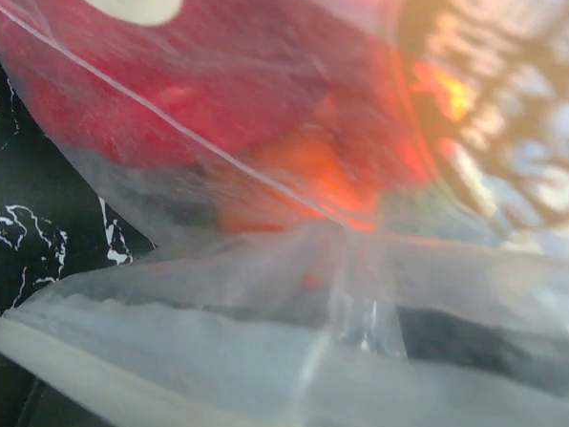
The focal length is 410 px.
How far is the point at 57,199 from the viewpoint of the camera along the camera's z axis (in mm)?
148

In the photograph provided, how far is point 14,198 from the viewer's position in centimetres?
13.8

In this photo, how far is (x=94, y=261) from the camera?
0.522ft

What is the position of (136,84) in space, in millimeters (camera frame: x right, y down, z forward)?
(-52, -45, 145)

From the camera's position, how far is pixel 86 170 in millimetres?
153

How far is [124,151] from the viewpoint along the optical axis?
0.150 m

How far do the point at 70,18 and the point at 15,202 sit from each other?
2.47 inches

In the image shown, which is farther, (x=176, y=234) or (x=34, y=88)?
(x=176, y=234)

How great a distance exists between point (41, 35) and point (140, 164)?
0.050 meters

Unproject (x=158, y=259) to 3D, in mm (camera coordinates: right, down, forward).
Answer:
(-53, 19, 174)

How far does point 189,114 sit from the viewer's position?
152 mm

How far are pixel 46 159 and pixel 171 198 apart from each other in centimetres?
4.4

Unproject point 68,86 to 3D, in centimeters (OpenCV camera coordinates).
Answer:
(-7.2, -4.3, 14.0)

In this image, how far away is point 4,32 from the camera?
13.0cm

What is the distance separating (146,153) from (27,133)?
0.038 metres

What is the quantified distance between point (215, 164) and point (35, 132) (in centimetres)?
6.1

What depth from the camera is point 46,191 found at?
5.70 inches

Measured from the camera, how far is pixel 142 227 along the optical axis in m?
0.168

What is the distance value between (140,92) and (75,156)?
0.033 m

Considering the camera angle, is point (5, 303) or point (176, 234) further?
point (176, 234)
